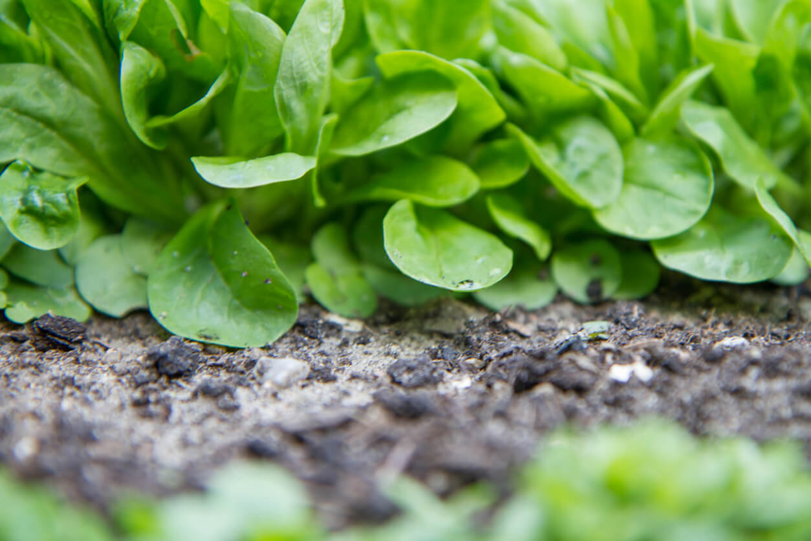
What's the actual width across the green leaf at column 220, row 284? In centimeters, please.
About 2.8 centimeters across.
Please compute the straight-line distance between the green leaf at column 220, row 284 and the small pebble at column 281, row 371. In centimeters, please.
I'd say 2.8 centimeters.
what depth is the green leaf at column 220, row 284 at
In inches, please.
Depth: 6.7 inches.
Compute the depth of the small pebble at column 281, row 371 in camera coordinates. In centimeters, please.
Its depth is about 15.1 centimeters.
